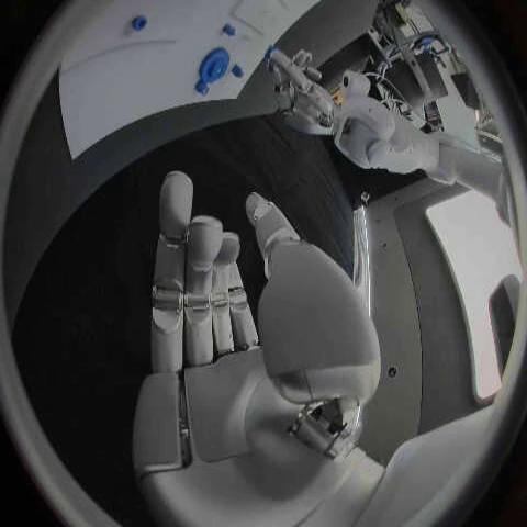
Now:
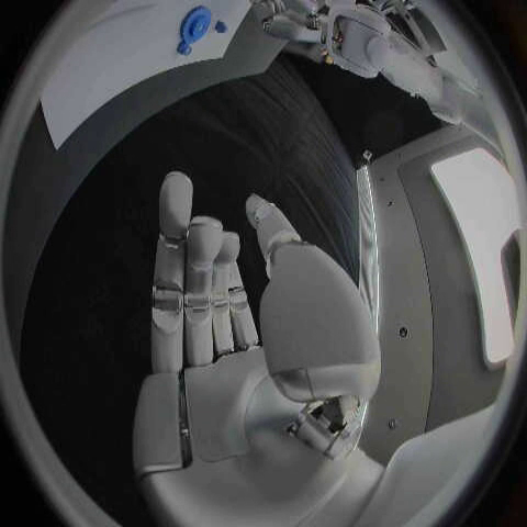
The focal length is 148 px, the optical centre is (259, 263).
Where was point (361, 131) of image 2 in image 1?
[361, 173]
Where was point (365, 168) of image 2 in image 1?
[362, 209]
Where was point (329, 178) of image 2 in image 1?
[327, 218]
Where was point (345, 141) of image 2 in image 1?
[345, 182]
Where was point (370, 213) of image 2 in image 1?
[365, 254]
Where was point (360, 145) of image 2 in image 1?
[359, 187]
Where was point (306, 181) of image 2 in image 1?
[305, 220]
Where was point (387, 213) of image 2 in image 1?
[381, 254]
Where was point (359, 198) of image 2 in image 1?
[355, 238]
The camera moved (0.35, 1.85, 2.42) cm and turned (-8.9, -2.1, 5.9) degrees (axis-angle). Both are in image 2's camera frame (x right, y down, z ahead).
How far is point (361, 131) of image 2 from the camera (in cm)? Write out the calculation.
Same point in image 1: (361, 173)
Lens distortion: too large to triangulate
Depth ≈ 174.8 cm
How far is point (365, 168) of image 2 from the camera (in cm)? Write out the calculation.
Same point in image 1: (362, 209)
Lens distortion: too large to triangulate
Depth ≈ 200.4 cm
